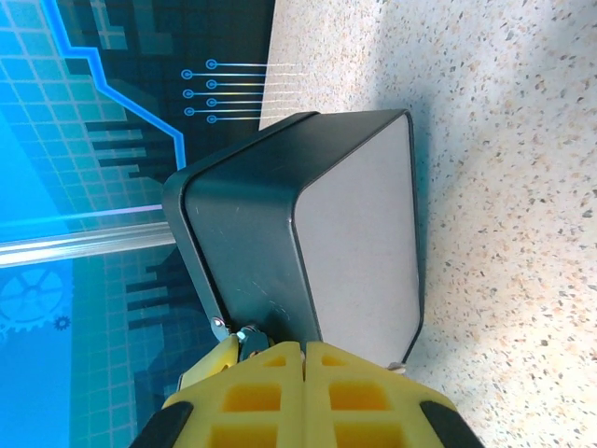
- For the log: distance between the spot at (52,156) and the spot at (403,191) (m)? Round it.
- About 0.67 m, straight-line.
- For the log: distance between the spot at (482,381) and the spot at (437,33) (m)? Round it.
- About 0.22 m, straight-line.
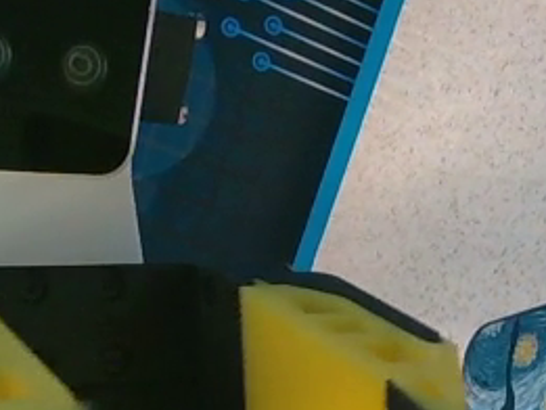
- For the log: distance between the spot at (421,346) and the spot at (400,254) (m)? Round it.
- About 0.46 m, straight-line.
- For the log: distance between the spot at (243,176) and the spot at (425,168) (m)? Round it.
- About 0.25 m, straight-line.
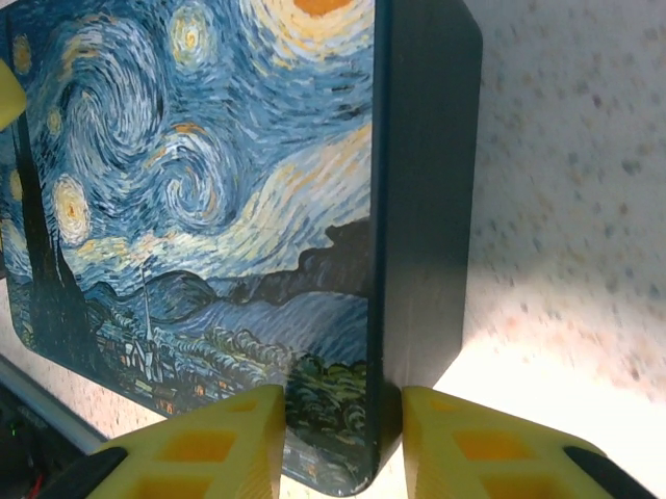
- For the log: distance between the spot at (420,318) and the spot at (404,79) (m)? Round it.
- About 0.05 m, straight-line.
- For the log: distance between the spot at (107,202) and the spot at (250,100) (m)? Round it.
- About 0.06 m, straight-line.
